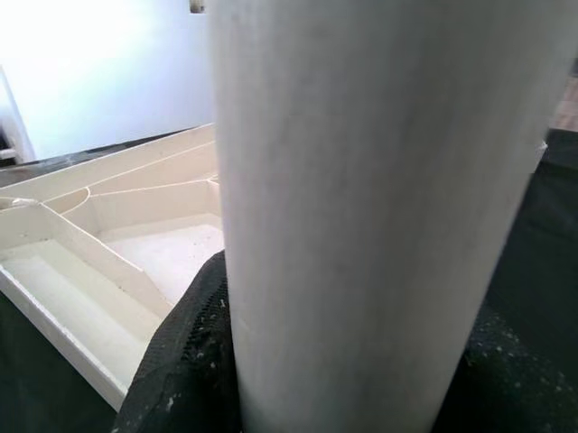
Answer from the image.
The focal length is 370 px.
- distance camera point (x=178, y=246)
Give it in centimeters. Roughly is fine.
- Point (x=178, y=246) sits about 25 cm away.
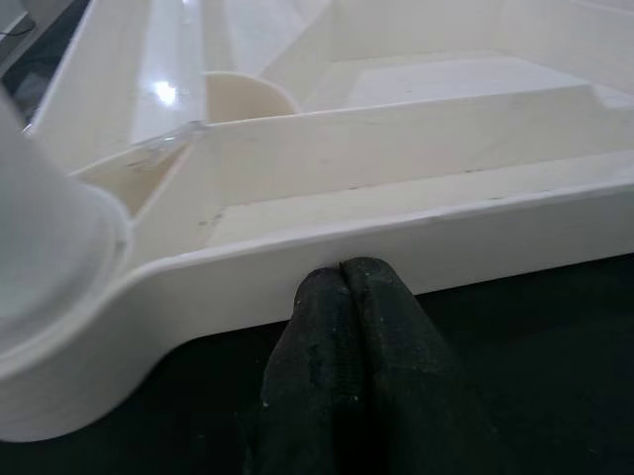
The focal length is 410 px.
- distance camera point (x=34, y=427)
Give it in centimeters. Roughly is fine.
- Point (x=34, y=427) sits about 8 cm away.
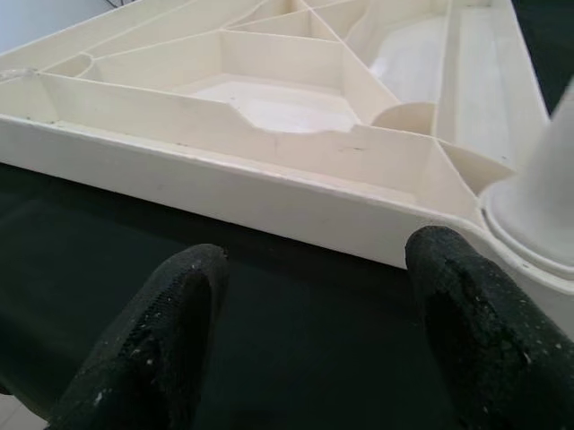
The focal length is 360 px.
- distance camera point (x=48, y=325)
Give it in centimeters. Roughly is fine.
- Point (x=48, y=325) sits about 14 cm away.
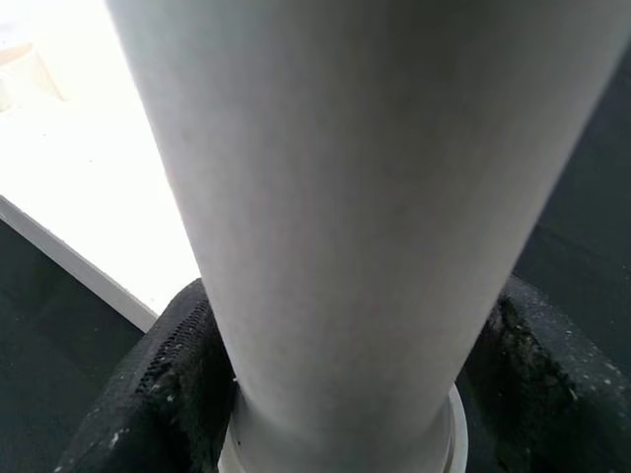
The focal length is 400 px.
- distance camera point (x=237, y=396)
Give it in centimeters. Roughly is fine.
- Point (x=237, y=396) sits about 7 cm away.
